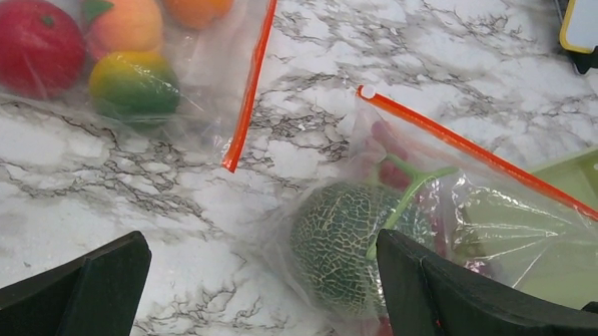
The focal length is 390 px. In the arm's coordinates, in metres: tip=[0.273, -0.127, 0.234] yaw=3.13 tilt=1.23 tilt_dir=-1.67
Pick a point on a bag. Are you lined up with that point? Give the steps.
Bag: at (140, 38)
Going straight down, the gripper lands at: (207, 292)
Gap right in the picture ≈ -0.074 m
Gap up in the picture ≈ 0.201 m
Picture right, in the arm's axes = (cos(yaw), sin(yaw)) = (cos(3.13), sin(3.13)) = (-1.000, 0.012)
Picture up, in the arm's axes = (-sin(yaw), cos(yaw)) = (-0.012, -1.000)
Move = gap right × picture right + gap up × picture up = -0.074 × (-1.000, 0.012) + 0.201 × (-0.012, -1.000) = (0.072, -0.202) m
Target = tip + move = (0.273, -0.127) + (0.072, -0.202) = (0.345, -0.329) m
Distance to move = √(0.072² + (-0.202)²) = 0.214 m
Lined up (within 0.02 m)? 0.214 ≥ 0.02, so no
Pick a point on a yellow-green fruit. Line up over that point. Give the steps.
Yellow-green fruit: at (133, 88)
Going straight down, the gripper lands at: (207, 292)
Gap right in the picture ≈ -0.073 m
Gap up in the picture ≈ 0.146 m
Picture right, in the arm's axes = (cos(yaw), sin(yaw)) = (cos(3.13), sin(3.13)) = (-1.000, 0.012)
Picture up, in the arm's axes = (-sin(yaw), cos(yaw)) = (-0.012, -1.000)
Move = gap right × picture right + gap up × picture up = -0.073 × (-1.000, 0.012) + 0.146 × (-0.012, -1.000) = (0.071, -0.147) m
Target = tip + move = (0.273, -0.127) + (0.071, -0.147) = (0.344, -0.274) m
Distance to move = √(0.071² + (-0.147)²) = 0.163 m
Lined up already (within 0.02 m)? 0.163 ≥ 0.02, so no
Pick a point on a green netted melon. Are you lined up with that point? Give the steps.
Green netted melon: at (339, 222)
Going straight down, the gripper lands at: (207, 292)
Gap right in the picture ≈ 0.083 m
Gap up in the picture ≈ 0.041 m
Picture right, in the arm's axes = (cos(yaw), sin(yaw)) = (cos(3.13), sin(3.13)) = (-1.000, 0.012)
Picture up, in the arm's axes = (-sin(yaw), cos(yaw)) = (-0.012, -1.000)
Move = gap right × picture right + gap up × picture up = 0.083 × (-1.000, 0.012) + 0.041 × (-0.012, -1.000) = (-0.083, -0.040) m
Target = tip + move = (0.273, -0.127) + (-0.083, -0.040) = (0.190, -0.167) m
Distance to move = √((-0.083)² + (-0.040)²) = 0.092 m
Lined up (within 0.02 m)? 0.092 ≥ 0.02, so no
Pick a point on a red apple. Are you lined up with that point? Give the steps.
Red apple: at (31, 49)
Going straight down, the gripper lands at: (207, 292)
Gap right in the picture ≈ -0.153 m
Gap up in the picture ≈ 0.174 m
Picture right, in the arm's axes = (cos(yaw), sin(yaw)) = (cos(3.13), sin(3.13)) = (-1.000, 0.012)
Picture up, in the arm's axes = (-sin(yaw), cos(yaw)) = (-0.012, -1.000)
Move = gap right × picture right + gap up × picture up = -0.153 × (-1.000, 0.012) + 0.174 × (-0.012, -1.000) = (0.151, -0.176) m
Target = tip + move = (0.273, -0.127) + (0.151, -0.176) = (0.424, -0.303) m
Distance to move = √(0.151² + (-0.176)²) = 0.232 m
Lined up (within 0.02 m)? 0.232 ≥ 0.02, so no
